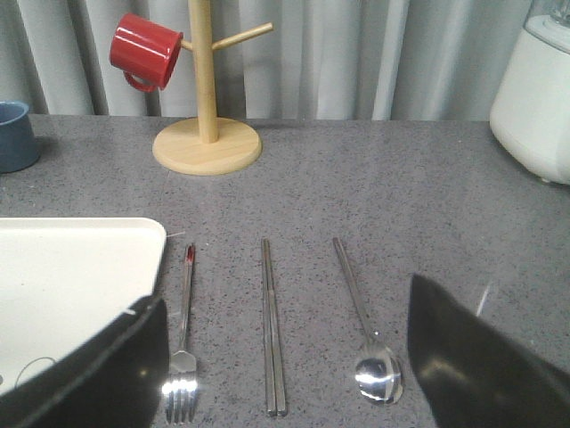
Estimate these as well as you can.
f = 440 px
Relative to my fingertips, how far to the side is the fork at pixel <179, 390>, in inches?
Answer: 3.1 inches to the left
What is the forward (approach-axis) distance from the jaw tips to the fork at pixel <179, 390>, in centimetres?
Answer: 15.8 centimetres
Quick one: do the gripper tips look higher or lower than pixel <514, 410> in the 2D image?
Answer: Higher
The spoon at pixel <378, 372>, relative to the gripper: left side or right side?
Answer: Right
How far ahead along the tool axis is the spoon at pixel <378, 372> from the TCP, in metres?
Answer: 0.178 metres
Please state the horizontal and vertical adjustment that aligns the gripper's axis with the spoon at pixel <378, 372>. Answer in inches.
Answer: 2.8 inches to the right, 6.8 inches down
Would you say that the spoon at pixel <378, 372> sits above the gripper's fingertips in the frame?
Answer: No
